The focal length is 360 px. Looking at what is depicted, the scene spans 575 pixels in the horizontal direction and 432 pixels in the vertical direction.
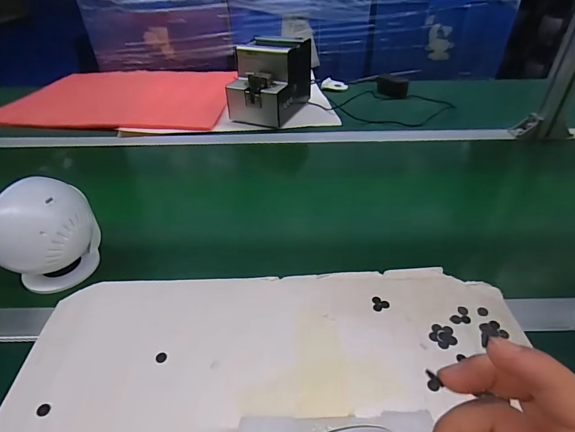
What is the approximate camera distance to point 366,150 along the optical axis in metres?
1.229

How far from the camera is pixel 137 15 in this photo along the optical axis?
100.5 cm

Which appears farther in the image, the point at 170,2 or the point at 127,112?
the point at 170,2

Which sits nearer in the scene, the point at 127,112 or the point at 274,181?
the point at 127,112

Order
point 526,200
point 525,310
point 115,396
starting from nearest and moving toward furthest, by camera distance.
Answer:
point 115,396, point 525,310, point 526,200

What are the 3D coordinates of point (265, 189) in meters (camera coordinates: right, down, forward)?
(-0.079, -0.098, 1.313)

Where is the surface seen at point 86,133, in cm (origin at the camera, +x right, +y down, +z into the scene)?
(-48.2, -19.8, 85.9)

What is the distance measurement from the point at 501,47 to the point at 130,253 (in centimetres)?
131.4

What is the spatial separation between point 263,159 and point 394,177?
45.4 centimetres

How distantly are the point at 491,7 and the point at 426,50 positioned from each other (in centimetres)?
18.7

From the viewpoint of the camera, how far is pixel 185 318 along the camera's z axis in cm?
37.9

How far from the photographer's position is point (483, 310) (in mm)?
392

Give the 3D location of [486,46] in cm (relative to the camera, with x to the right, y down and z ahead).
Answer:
(58.9, -50.1, 108.0)

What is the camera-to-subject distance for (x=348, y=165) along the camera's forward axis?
1.259 m

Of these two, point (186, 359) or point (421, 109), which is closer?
point (186, 359)

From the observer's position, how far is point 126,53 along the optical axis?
105.2 cm

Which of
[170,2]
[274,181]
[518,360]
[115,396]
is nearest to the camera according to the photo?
[518,360]

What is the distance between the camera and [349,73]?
1.127 meters

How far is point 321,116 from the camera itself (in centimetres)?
82.8

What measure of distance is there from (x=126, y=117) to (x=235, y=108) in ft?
0.866

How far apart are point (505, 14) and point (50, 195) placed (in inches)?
47.36

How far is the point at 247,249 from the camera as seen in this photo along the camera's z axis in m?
1.342

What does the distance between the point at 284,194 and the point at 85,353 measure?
100.9 cm
